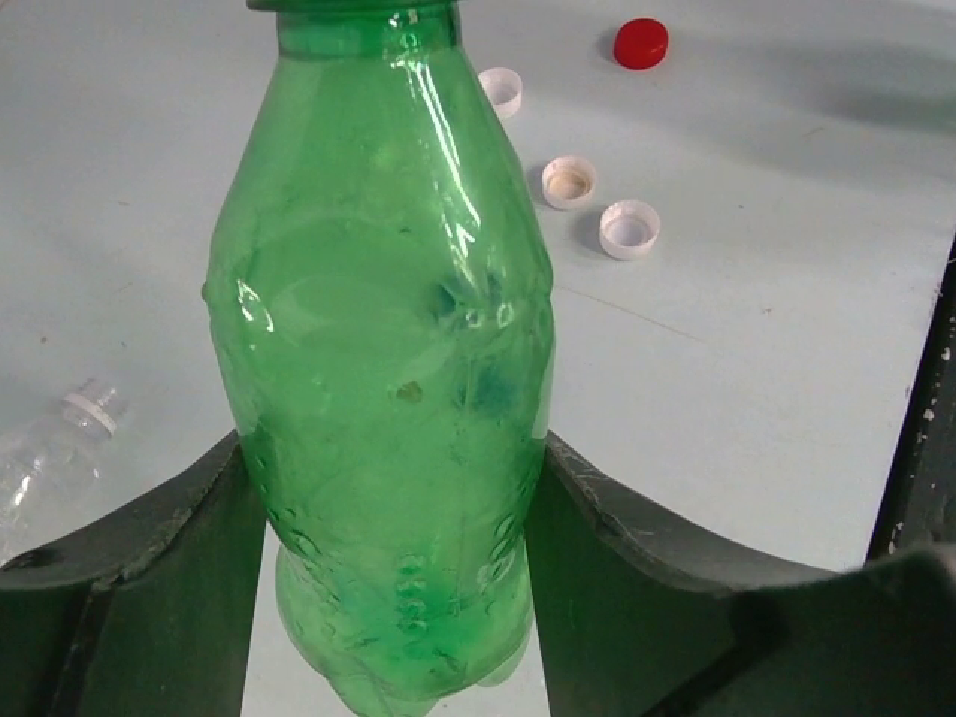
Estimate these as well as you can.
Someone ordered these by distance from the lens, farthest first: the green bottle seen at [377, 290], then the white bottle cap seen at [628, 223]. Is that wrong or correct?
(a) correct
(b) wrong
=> (b) wrong
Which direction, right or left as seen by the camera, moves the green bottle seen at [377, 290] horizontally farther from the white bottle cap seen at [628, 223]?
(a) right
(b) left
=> (b) left
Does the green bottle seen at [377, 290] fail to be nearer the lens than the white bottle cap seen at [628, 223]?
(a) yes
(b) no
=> (b) no
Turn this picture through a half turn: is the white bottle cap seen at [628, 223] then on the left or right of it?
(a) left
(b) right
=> (a) left
